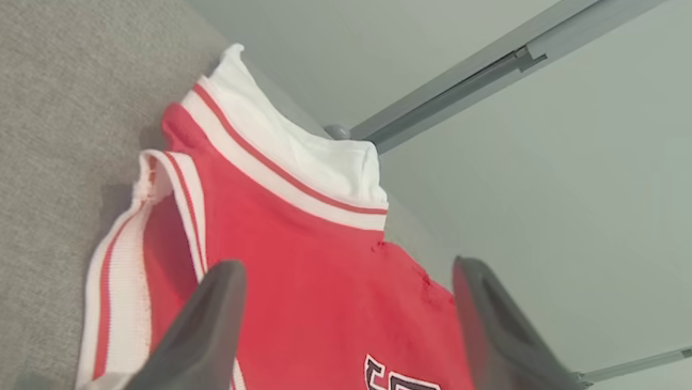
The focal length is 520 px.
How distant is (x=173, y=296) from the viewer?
18.7 centimetres

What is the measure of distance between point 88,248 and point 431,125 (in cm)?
59.0

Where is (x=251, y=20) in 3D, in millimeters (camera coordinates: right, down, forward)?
(-104, -193, 601)

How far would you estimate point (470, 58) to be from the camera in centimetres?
64.3

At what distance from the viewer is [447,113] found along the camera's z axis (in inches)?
27.71

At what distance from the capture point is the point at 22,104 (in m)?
0.181

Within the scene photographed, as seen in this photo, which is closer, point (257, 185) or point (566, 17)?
point (257, 185)

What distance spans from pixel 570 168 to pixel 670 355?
772 mm

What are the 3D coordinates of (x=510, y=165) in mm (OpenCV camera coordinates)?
(243, -43, 772)

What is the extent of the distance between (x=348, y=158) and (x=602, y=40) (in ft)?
1.519

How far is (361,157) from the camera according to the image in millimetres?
322

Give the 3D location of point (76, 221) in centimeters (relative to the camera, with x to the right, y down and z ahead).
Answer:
(-8.9, 0.9, 17.5)

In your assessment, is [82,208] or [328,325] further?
[328,325]

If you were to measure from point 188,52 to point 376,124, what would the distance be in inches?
17.61

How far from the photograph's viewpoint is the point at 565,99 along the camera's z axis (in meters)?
0.686

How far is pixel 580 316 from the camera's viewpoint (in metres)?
1.092

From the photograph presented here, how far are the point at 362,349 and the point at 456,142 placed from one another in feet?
1.719

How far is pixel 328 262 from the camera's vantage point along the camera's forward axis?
0.877ft

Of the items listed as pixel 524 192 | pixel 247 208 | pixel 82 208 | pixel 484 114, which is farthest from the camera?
pixel 524 192

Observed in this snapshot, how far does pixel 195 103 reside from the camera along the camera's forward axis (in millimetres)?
213

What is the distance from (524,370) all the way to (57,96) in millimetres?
188

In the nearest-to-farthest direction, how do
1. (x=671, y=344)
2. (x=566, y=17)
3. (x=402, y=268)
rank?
(x=402, y=268) → (x=566, y=17) → (x=671, y=344)

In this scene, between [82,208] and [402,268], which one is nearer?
[82,208]
